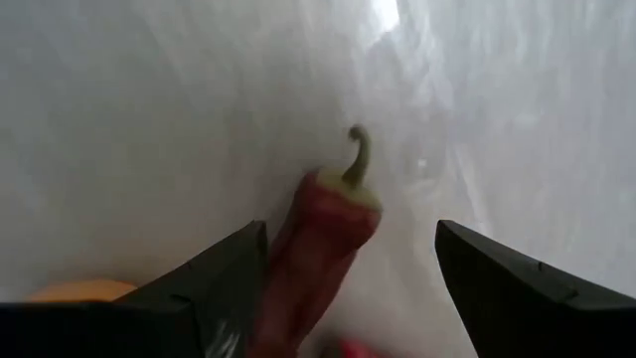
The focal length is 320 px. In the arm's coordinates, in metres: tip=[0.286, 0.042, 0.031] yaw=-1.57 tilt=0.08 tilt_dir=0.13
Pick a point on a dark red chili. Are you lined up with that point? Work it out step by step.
Dark red chili: at (317, 244)
Where the gripper would land: (352, 228)
Error right in the picture ≈ -0.013 m
Error up in the picture ≈ -0.006 m
Picture right, in the arm's axes = (cos(yaw), sin(yaw)) = (cos(-1.57), sin(-1.57)) = (0.001, -1.000)
Picture up, in the arm's axes = (-sin(yaw), cos(yaw)) = (1.000, 0.001)
Move = error right * picture right + error up * picture up = -0.013 * (0.001, -1.000) + (-0.006) * (1.000, 0.001) = (-0.006, 0.013) m
Goal = tip + move = (0.286, 0.042) + (-0.006, 0.013) = (0.280, 0.055) m
Distance to move = sqrt((-0.006)^2 + 0.013^2) = 0.014 m
Lined up (within 0.02 m)? 0.014 < 0.02, so yes
